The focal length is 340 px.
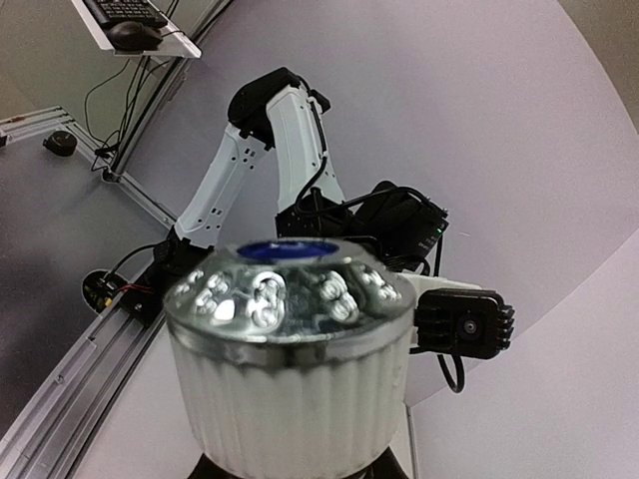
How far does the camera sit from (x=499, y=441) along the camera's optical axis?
2.166 ft

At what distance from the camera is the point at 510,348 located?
83.7 centimetres

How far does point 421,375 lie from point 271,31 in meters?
0.940

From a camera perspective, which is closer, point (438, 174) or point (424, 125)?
point (424, 125)

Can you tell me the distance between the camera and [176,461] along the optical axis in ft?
1.337

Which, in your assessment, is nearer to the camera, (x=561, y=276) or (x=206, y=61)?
(x=206, y=61)

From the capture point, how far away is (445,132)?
627 millimetres

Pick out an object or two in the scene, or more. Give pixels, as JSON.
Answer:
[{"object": "knob", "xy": [289, 299]}]

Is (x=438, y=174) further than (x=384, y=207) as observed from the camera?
Yes

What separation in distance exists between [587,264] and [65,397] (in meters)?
1.154

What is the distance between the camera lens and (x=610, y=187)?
0.624 meters

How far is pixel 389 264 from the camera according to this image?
269 millimetres

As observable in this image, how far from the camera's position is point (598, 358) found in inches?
23.08

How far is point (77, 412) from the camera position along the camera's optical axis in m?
0.349

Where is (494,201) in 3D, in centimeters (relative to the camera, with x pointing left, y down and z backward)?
(-39.9, -8.5, -67.9)

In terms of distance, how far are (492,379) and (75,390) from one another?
96.4 cm

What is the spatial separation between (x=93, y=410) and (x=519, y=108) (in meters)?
0.914

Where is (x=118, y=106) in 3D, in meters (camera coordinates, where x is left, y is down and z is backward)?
(0.481, -0.332, -0.718)
